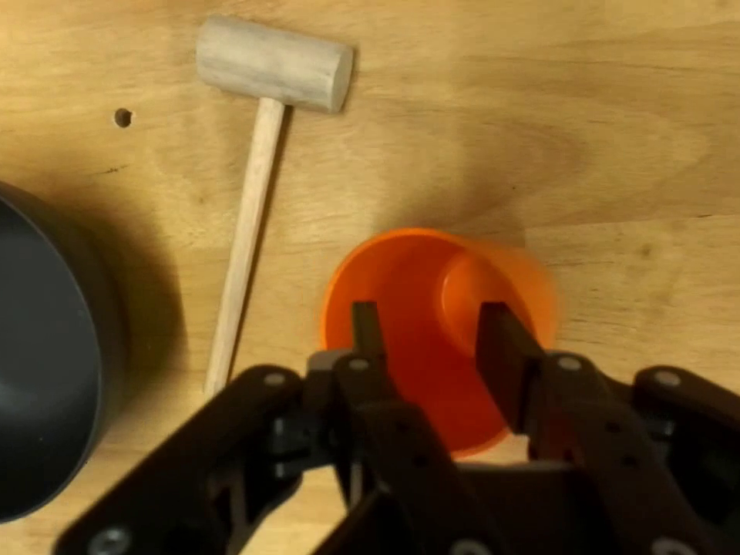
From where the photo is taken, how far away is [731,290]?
0.26 meters

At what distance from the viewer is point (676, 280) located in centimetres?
25.7

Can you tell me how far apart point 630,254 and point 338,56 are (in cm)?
15.3

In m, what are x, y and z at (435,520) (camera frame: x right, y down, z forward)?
(0.008, 0.032, 0.074)

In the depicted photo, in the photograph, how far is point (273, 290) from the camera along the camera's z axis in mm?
283

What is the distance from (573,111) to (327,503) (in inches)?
8.95

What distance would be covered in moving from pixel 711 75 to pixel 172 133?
23.8cm

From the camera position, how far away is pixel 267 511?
115 mm

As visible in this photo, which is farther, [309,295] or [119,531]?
[309,295]

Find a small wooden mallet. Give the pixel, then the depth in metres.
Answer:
[274, 65], 0.234 metres

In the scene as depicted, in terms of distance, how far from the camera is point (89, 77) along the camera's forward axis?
27.5cm

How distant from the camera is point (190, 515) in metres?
0.08

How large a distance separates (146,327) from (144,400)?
0.140ft

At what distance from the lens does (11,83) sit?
0.28 m

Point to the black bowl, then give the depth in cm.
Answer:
(18, 324), 30.3 cm

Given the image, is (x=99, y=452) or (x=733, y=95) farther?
(x=99, y=452)

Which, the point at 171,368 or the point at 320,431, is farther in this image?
the point at 171,368

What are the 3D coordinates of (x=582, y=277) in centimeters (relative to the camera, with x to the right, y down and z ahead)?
(9.5, 0.0, 26.2)

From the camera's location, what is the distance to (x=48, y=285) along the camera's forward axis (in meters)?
0.30
